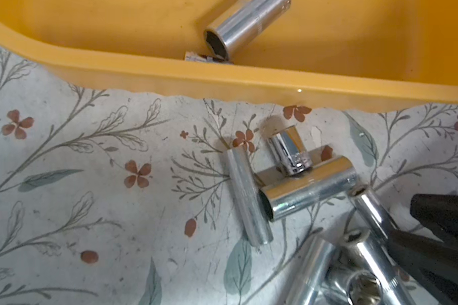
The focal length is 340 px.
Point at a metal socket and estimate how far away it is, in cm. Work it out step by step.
Position in the image: (330, 179)
Edge pixels: (263, 206), (354, 168)
Span in the image = sqrt((354 - 263)^2 + (206 - 168)^2) = 99 px
Physical span: about 5.1 cm
Depth = focal length * physical span / span in the image = 340 * 5.1 / 99 = 17.5 cm
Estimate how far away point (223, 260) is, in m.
0.17
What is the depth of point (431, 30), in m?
0.20
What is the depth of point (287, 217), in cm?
17.7
